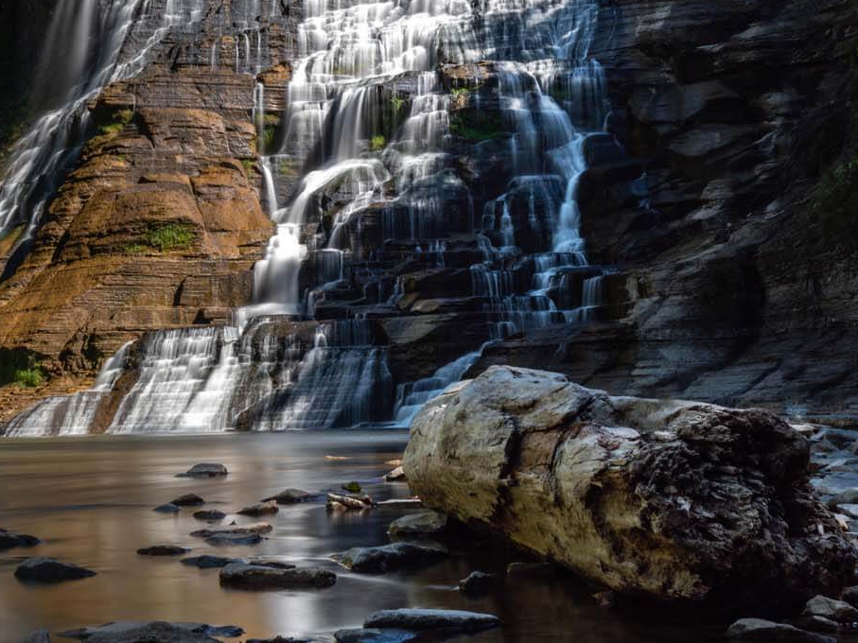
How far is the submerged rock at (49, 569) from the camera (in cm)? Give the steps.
Opposite edges: (13, 573), (96, 573)
True span: about 39.3 cm
Apparent span = 96 - 13 = 83 px
Focal length: about 1000 px
Distance = focal length * true span / apparent span = 1000 * 39.3 / 83 = 473.5 cm
